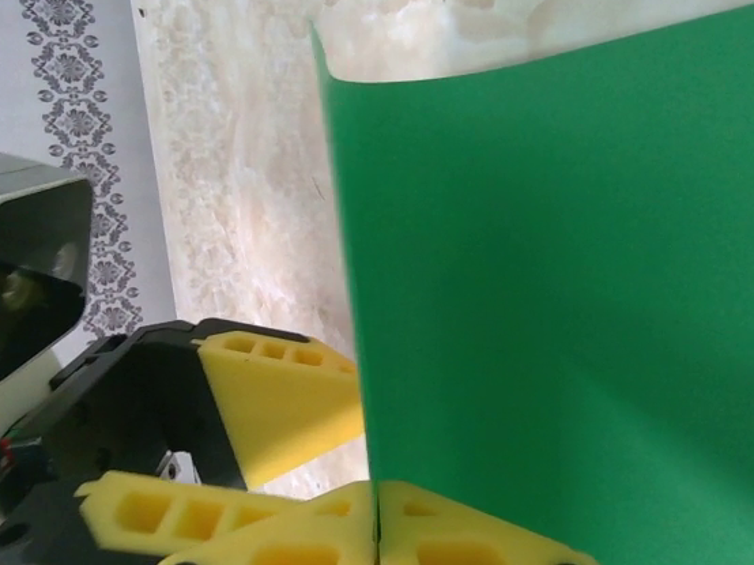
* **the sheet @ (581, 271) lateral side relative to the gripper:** right
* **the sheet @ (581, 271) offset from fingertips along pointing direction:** 2.7 centimeters
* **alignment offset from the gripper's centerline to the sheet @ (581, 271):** right: 3.9 centimeters; up: 3.3 centimeters
